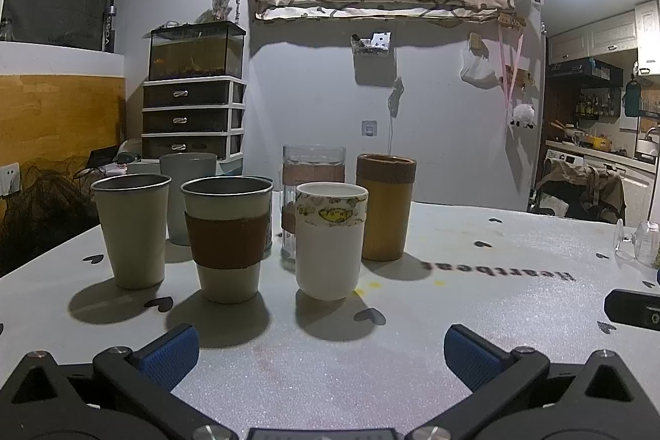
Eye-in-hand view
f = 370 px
the white cup seen at (329,211) grasp width	60 millimeters
farthest of the white cup seen at (329,211) and the brown-sleeved cup seen at (387,177)	The brown-sleeved cup
length of the white cup seen at (329,211)	113 millimeters
